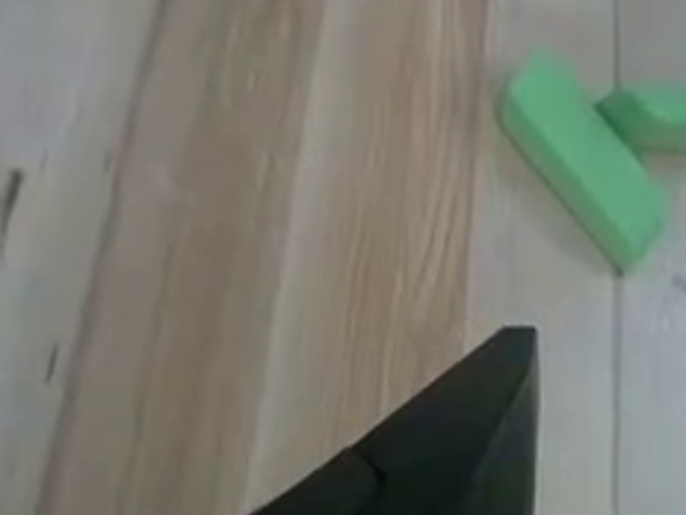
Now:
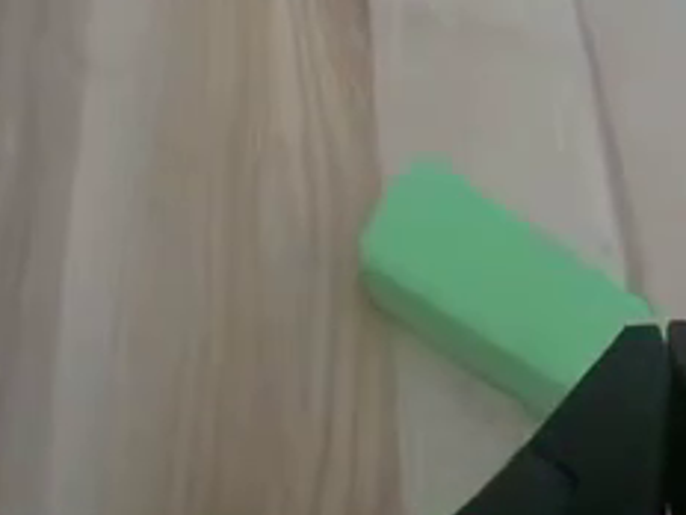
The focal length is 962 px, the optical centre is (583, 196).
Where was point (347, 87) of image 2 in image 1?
[469, 38]
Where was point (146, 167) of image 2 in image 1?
[355, 58]
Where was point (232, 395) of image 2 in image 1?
[385, 200]
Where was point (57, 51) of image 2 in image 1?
out of view
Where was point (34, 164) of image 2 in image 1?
[297, 41]
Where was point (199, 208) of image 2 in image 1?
[380, 90]
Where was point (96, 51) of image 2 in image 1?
out of view
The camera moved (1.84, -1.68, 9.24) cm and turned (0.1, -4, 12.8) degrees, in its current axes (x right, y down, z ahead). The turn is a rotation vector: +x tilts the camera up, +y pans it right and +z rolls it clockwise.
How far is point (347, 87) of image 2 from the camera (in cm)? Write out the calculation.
Same point in image 1: (469, 38)
Lens distortion: small
With the camera's turn undone = (469, 38) rotated by (-0.1, 4, -12.8) degrees = (504, 62)
Parallax in x = 504 - 347 = 157 px
Pixels from centre = 504 - 583 = -79 px
Depth = (focal length · move right - pixels from centre · move ahead) / parallax = (962 · 1.84 - (-79) · 9.24) / 157 = (1770.08 - (-729.96)) / 157 = 2500.04 / 157 = 15.9 cm
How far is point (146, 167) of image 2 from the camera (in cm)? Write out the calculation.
Same point in image 1: (355, 58)
Lens distortion: small
With the camera's turn undone = (355, 58) rotated by (-0.1, 4, -12.8) degrees = (400, 107)
Parallax in x = 400 - 146 = 254 px
Pixels from centre = 400 - 583 = -183 px
Depth = (focal length · move right - pixels from centre · move ahead) / parallax = (962 · 1.84 - (-183) · 9.24) / 254 = (1770.08 - (-1690.92)) / 254 = 3461 / 254 = 13.6 cm
